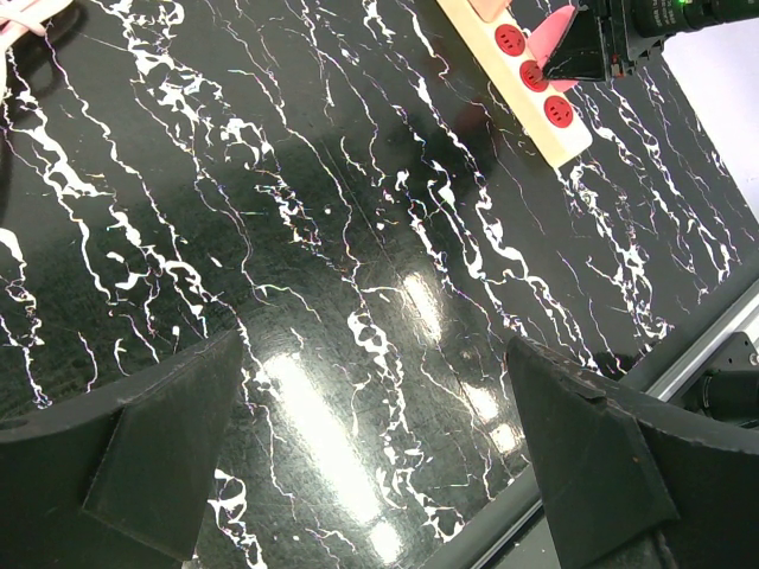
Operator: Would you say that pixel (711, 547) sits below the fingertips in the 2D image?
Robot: yes
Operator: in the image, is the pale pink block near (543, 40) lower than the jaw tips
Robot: no
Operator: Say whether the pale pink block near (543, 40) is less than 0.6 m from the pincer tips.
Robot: yes
